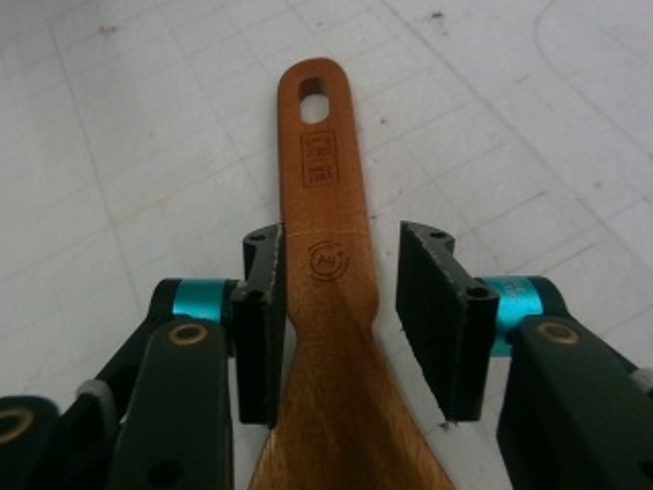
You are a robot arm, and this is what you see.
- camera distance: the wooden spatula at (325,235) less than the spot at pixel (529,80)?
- yes
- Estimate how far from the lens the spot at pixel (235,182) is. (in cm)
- About 14.3 cm from the camera.
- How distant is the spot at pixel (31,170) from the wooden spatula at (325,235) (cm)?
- Just about 12.3 cm.
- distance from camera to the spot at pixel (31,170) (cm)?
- Roughly 15.7 cm.
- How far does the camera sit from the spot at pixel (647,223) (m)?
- It's about 0.122 m away.
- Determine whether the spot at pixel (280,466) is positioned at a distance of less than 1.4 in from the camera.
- no
